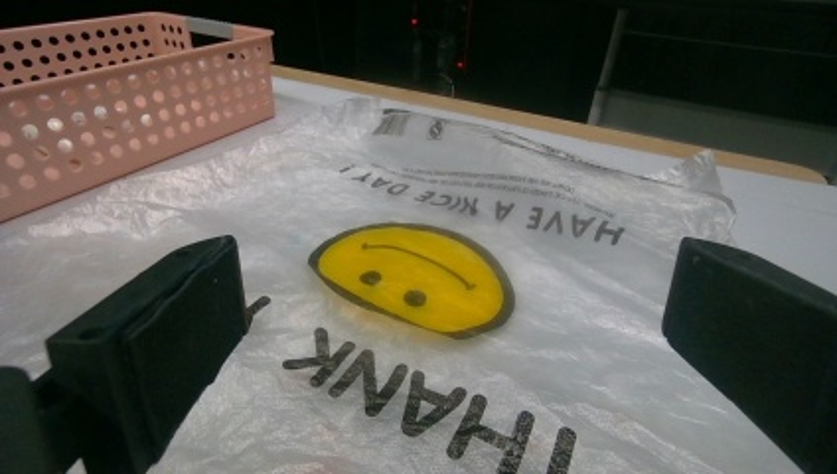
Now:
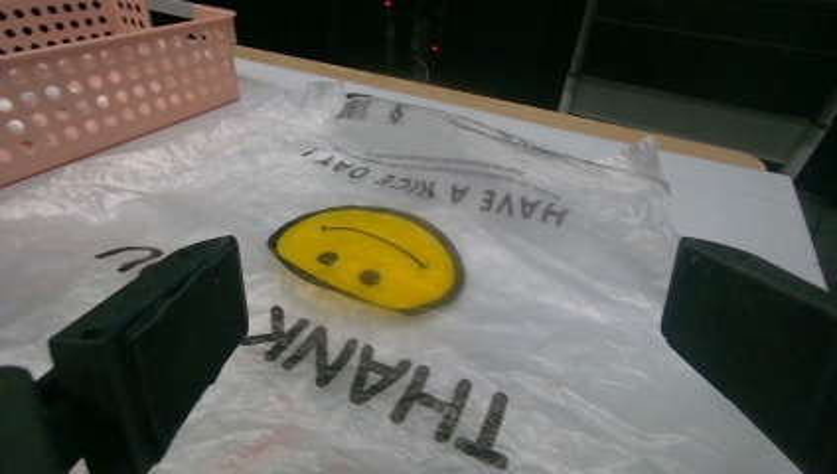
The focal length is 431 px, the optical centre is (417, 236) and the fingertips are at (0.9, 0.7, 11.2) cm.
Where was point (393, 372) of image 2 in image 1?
[447, 401]
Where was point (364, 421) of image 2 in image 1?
[418, 456]
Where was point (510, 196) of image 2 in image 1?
[559, 213]
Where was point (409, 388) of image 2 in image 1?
[465, 419]
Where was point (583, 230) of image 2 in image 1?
[640, 250]
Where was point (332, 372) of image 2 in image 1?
[382, 400]
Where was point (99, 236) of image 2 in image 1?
[142, 253]
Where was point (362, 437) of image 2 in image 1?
out of view
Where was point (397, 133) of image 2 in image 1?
[437, 148]
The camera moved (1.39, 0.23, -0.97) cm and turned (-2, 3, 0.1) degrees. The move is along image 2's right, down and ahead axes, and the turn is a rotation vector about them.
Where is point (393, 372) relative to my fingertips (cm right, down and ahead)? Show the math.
In image 1: (447, 401)
Lens distortion: small
Corrected for the turn = (447, 401) rotated by (2, -3, -0.1) degrees = (424, 384)
Disparity in x = 424 - 393 = 31 px
Pixels from centre = 424 - 417 = 7 px
Depth = (focal length * move right - pixels from centre * move ahead) / disparity = (431 * 1.39 - 7 * (-0.97)) / 31 = (599.09 - (-6.79)) / 31 = 605.88 / 31 = 19.5 cm
Right of the camera = (x - centre x) * depth / focal length = (393 - 417) * 19.5 / 431 = -1.1 cm
Down from the camera = (y - centre y) * depth / focal length = (372 - 236) * 19.5 / 431 = 6.2 cm
From the fingertips = (right, down, depth) - fingertips = (-1.1, 6.2, 19.5) - (0.9, 0.7, 11.2) = (-2.0, 5.5, 8.3) cm
Between the fingers? no
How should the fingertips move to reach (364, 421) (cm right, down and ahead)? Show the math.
In image 1: (418, 456)
Lens distortion: small
Corrected for the turn = (418, 456) rotated by (2, -3, -0.1) degrees = (396, 438)
Disparity in x = 396 - 364 = 32 px
Pixels from centre = 396 - 417 = -21 px
Depth = (focal length * move right - pixels from centre * move ahead) / disparity = (431 * 1.39 - (-21) * (-0.97)) / 32 = (599.09 - 20.37) / 32 = 578.72 / 32 = 18.1 cm
Right of the camera = (x - centre x) * depth / focal length = (364 - 417) * 18.1 / 431 = -2.2 cm
Down from the camera = (y - centre y) * depth / focal length = (421 - 236) * 18.1 / 431 = 7.8 cm
From the fingertips = (right, down, depth) - fingertips = (-2.2, 7.8, 18.1) - (0.9, 0.7, 11.2) = (-3.1, 7.1, 6.9) cm
Between the fingers? no
